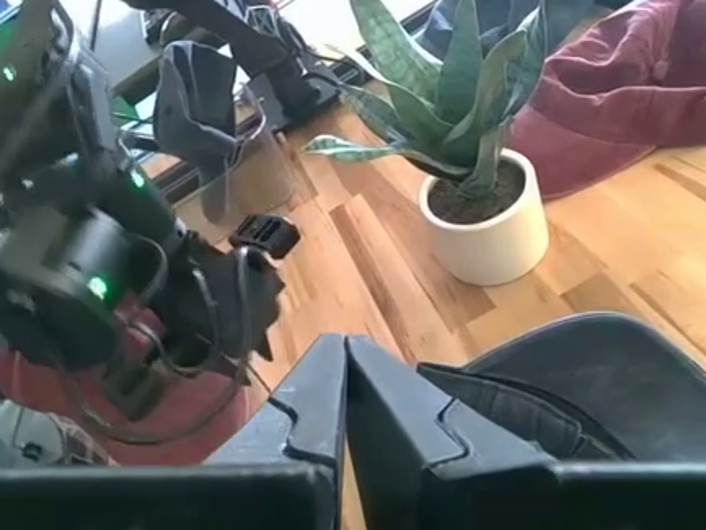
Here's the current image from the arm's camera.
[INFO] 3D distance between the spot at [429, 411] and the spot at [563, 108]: 47.9 cm
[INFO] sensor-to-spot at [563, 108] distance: 48.8 cm
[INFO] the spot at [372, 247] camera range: 55.6 cm
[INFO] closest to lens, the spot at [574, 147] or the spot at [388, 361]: The spot at [388, 361]
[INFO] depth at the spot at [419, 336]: 46.2 cm
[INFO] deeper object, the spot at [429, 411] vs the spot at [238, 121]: The spot at [238, 121]
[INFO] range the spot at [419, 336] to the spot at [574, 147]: 21.7 cm
